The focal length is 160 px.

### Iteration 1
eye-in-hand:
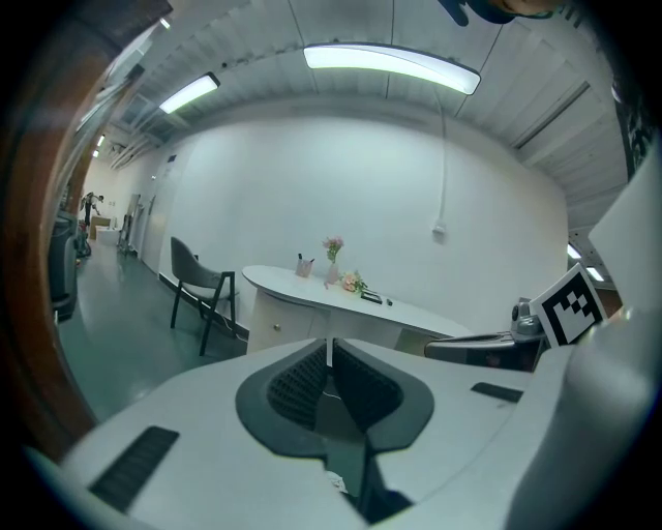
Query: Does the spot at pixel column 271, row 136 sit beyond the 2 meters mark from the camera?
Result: No
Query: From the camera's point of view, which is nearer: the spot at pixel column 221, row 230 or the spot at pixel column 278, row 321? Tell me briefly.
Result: The spot at pixel column 278, row 321, by the look of it.
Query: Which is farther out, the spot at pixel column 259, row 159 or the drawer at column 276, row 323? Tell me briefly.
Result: The spot at pixel column 259, row 159, it's more distant.

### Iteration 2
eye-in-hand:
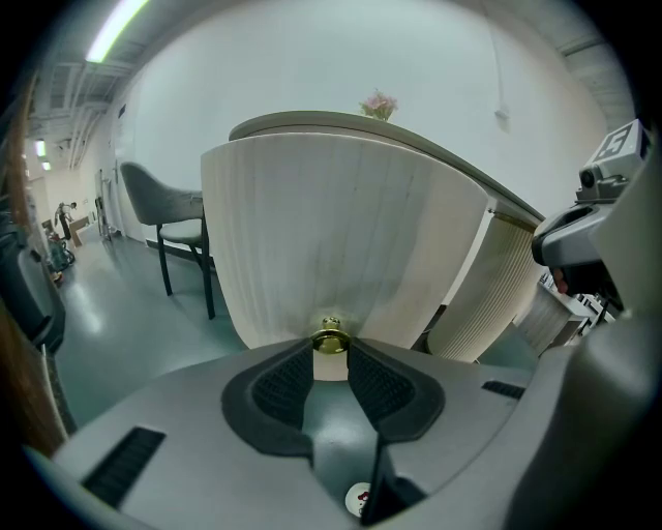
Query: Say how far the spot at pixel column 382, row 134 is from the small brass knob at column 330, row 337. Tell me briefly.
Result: 0.23 meters
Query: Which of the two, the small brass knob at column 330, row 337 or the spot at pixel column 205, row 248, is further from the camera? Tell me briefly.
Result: I think the spot at pixel column 205, row 248.
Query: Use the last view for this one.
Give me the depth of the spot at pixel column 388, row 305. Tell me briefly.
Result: Depth: 0.11 meters.
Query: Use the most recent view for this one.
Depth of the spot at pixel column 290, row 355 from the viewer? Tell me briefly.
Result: I'd say 0.07 meters.
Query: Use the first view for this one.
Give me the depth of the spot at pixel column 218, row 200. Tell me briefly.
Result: Approximately 1.41 meters.
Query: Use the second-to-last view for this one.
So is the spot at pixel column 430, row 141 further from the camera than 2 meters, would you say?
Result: No
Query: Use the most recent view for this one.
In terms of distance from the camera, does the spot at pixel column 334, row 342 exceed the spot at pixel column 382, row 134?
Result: No
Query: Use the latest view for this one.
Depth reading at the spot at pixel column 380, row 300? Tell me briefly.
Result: The spot at pixel column 380, row 300 sits about 0.11 meters away.
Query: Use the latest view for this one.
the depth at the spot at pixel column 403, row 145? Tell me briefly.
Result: Roughly 0.17 meters.
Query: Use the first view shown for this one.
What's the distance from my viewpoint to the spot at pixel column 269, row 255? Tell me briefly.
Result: It's 1.26 meters away.
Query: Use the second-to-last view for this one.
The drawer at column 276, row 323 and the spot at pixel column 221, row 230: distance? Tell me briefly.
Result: Roughly 1.29 meters.
